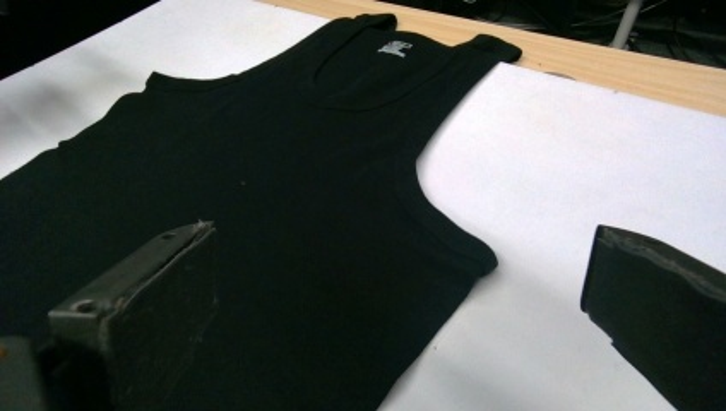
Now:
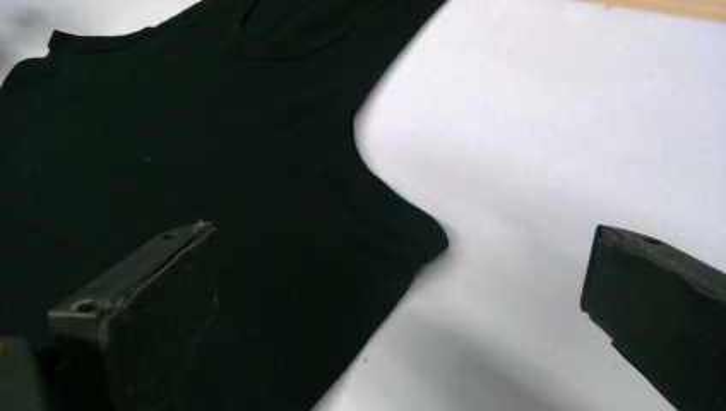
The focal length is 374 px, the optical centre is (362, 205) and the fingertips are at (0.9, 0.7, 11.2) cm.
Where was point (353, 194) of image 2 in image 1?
[420, 222]
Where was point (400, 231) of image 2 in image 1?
[460, 251]
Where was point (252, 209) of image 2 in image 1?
[336, 229]
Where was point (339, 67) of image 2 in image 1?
[401, 121]
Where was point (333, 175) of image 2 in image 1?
[402, 206]
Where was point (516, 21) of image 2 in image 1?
[543, 95]
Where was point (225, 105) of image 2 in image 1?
[305, 144]
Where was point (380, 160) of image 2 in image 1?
[440, 196]
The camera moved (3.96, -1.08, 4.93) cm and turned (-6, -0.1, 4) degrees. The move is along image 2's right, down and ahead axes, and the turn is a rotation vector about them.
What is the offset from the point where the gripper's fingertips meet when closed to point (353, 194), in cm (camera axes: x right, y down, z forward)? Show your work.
Same point in image 1: (420, 222)
Lens distortion: small
Without the rotation = (420, 222) rotated by (6, 0.1, -4) degrees = (420, 179)
Shift in x = 420 - 353 = 67 px
Pixels from centre = 420 - 362 = 58 px
Depth = (focal length * move right - pixels from centre * move ahead) / shift = (374 * 3.96 - 58 * 4.93) / 67 = (1481.04 - 285.94) / 67 = 1195.1 / 67 = 17.8 cm
Right of the camera = (x - centre x) * depth / focal length = (353 - 362) * 17.8 / 374 = -0.4 cm
Down from the camera = (y - centre y) * depth / focal length = (194 - 205) * 17.8 / 374 = -0.5 cm
Offset = (right, down, depth) - fingertips = (-0.4, -0.5, 17.8) - (0.9, 0.7, 11.2) = (-1.3, -1.2, 6.6) cm
Between the fingers? no
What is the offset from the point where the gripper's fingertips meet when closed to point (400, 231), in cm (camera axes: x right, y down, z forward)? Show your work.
Same point in image 1: (460, 251)
Lens distortion: small
Without the rotation = (460, 251) rotated by (6, 0.1, -4) degrees = (462, 205)
Shift in x = 462 - 400 = 62 px
Pixels from centre = 462 - 362 = 100 px
Depth = (focal length * move right - pixels from centre * move ahead) / shift = (374 * 3.96 - 100 * 4.93) / 62 = (1481.04 - 493) / 62 = 988.04 / 62 = 15.9 cm
Right of the camera = (x - centre x) * depth / focal length = (400 - 362) * 15.9 / 374 = 1.6 cm
Down from the camera = (y - centre y) * depth / focal length = (231 - 205) * 15.9 / 374 = 1.1 cm
Offset = (right, down, depth) - fingertips = (1.6, 1.1, 15.9) - (0.9, 0.7, 11.2) = (0.7, 0.4, 4.7) cm
Between the fingers? no
